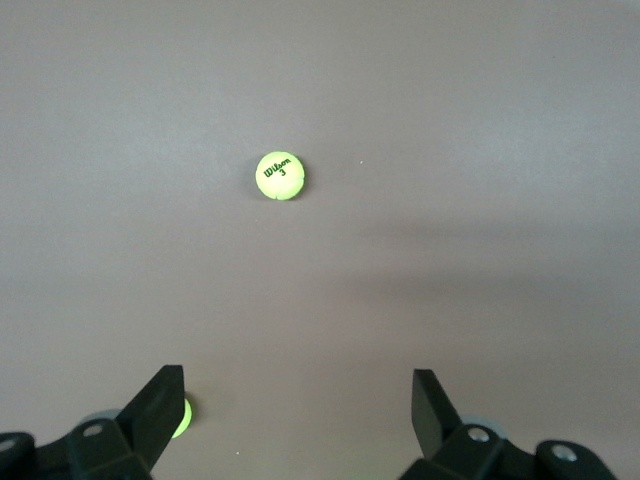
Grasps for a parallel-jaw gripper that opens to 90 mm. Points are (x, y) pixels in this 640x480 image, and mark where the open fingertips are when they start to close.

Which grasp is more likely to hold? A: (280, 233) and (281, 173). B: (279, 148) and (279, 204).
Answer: B

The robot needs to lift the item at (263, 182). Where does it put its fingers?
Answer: [[274, 205], [288, 146]]

